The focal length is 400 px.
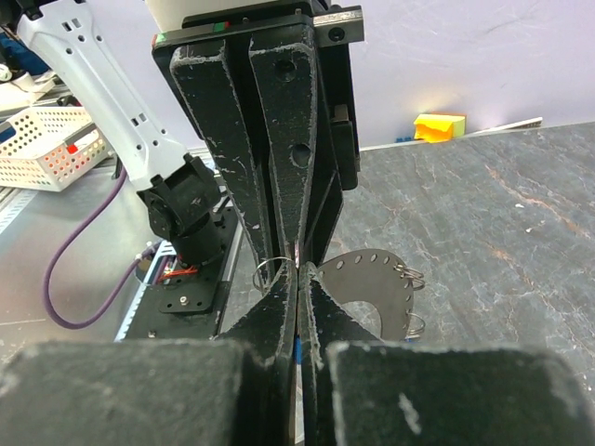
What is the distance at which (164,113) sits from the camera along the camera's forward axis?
2.518 ft

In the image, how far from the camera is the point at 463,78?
2.232 feet

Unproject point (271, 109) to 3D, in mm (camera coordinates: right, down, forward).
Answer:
(-9, -41, 146)

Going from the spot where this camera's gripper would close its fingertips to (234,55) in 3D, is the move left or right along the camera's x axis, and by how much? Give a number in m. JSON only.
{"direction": "left", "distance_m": 0.023}

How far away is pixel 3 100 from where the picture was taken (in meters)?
1.192

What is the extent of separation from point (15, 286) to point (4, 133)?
0.524m

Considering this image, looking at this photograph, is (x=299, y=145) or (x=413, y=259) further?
(x=413, y=259)

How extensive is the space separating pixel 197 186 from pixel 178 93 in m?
0.334

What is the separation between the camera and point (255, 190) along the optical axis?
0.539 feet

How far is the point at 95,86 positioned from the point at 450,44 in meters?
0.535

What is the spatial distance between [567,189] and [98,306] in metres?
0.650

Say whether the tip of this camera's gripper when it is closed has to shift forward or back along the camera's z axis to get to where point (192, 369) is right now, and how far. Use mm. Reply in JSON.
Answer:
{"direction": "back", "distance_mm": 117}

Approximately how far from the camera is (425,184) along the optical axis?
59.8cm

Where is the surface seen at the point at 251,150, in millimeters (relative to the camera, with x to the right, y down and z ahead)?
(-18, -29, 158)

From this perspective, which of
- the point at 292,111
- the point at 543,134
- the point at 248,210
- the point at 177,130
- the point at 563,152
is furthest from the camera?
the point at 177,130

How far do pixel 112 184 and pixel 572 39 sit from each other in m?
0.836

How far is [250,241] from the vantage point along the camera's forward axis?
0.171 m

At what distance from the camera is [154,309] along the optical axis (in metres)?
0.506

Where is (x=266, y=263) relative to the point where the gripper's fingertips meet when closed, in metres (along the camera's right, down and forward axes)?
(-0.014, 0.000, 0.020)

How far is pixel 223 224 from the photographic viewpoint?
23.46 inches

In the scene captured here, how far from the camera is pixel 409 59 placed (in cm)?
66.7

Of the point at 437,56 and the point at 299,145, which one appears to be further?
the point at 437,56

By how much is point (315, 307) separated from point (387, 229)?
1.498 feet

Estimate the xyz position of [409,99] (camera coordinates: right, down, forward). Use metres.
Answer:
(0.201, -0.220, 0.716)

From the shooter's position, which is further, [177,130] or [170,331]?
[177,130]

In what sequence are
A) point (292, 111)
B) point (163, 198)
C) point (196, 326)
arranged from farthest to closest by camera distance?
point (196, 326) > point (163, 198) > point (292, 111)

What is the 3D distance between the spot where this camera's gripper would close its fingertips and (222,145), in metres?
0.057
